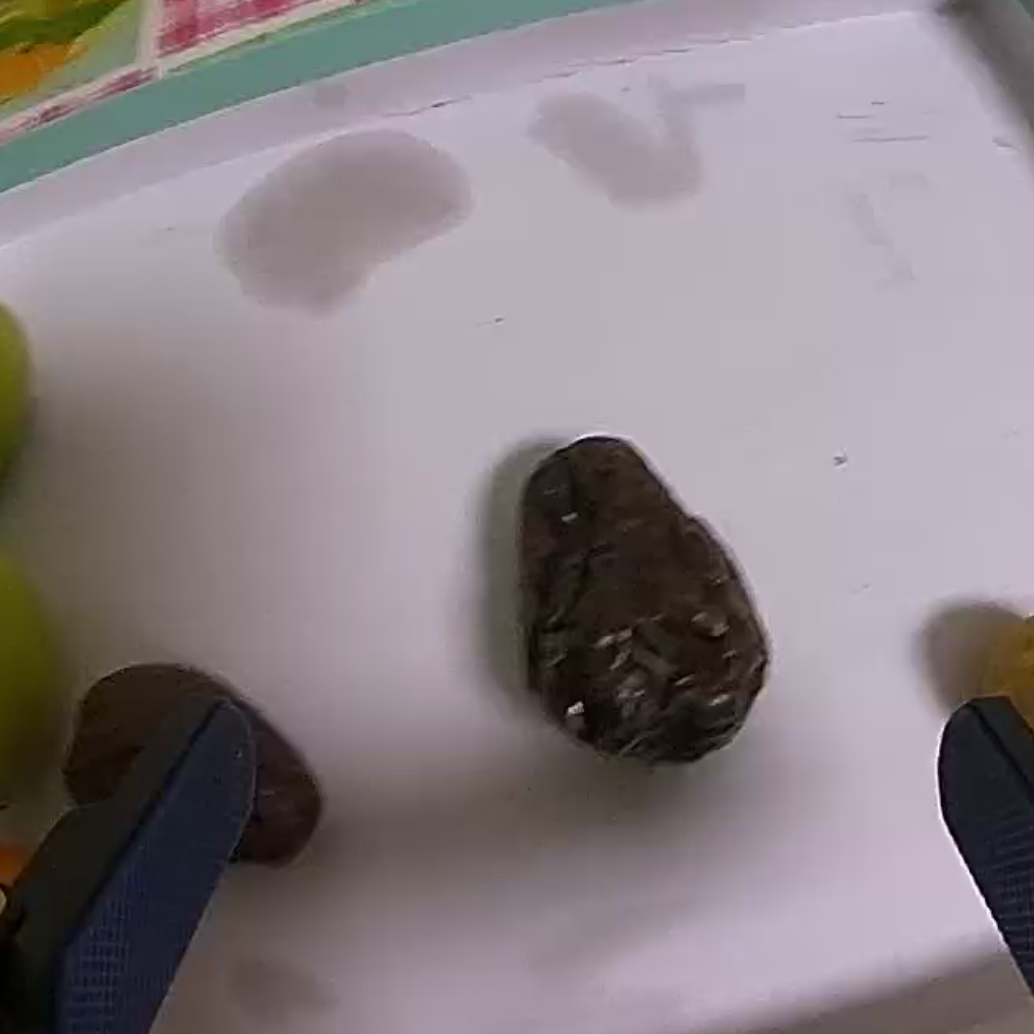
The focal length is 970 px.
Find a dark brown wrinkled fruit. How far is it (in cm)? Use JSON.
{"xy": [641, 625], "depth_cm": 13.4}
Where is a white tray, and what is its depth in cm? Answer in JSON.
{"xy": [826, 240], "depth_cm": 19.7}
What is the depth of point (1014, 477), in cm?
17.2
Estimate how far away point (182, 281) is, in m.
0.21
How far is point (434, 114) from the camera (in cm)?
22.2
